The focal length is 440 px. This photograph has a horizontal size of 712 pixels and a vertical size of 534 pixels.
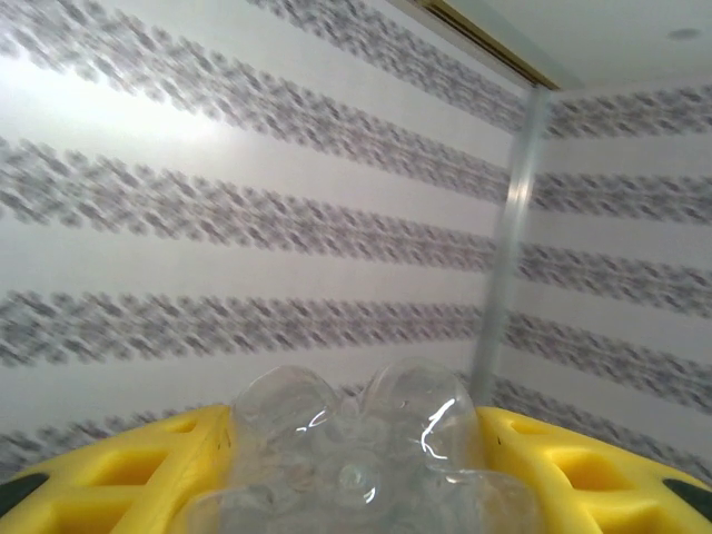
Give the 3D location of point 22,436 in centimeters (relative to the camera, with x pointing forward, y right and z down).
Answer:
(41.5, -31.2, 15.9)

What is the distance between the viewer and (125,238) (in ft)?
1.45

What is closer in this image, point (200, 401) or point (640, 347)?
point (200, 401)

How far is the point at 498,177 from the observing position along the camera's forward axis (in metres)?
0.84

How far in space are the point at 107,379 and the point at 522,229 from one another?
2.420ft

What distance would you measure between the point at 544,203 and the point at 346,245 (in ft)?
1.40

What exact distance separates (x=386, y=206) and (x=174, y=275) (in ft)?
1.08

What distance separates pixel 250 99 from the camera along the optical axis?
1.644 ft

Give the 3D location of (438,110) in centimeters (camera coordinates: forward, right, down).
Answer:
(70.3, 14.6, -25.8)

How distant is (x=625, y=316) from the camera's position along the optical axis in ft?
2.31

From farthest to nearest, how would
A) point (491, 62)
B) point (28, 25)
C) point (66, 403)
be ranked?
1. point (491, 62)
2. point (66, 403)
3. point (28, 25)

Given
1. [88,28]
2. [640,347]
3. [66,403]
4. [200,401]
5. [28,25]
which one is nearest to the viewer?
[28,25]

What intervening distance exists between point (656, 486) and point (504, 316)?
2.785ft

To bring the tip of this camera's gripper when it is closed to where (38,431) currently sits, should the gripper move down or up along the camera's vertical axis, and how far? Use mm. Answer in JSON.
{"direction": "down", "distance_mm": 122}

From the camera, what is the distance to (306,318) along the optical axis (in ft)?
2.00

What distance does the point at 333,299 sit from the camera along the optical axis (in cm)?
63.4

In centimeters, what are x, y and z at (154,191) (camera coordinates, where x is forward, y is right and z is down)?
(45.1, -20.1, -8.2)

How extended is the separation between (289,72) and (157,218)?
0.23m

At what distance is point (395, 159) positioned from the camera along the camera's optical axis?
0.66 m

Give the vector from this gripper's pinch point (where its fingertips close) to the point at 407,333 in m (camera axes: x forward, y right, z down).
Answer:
(0.658, 0.101, 0.073)

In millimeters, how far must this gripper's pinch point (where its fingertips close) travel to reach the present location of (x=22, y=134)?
426

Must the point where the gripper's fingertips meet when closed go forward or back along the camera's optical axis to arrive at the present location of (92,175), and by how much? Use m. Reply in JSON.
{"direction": "forward", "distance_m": 0.320}

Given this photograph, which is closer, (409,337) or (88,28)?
(88,28)

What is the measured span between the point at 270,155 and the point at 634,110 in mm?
608

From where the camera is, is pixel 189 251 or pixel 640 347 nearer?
pixel 189 251

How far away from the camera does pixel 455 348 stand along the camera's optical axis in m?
0.85

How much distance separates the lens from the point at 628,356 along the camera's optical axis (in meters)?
0.70
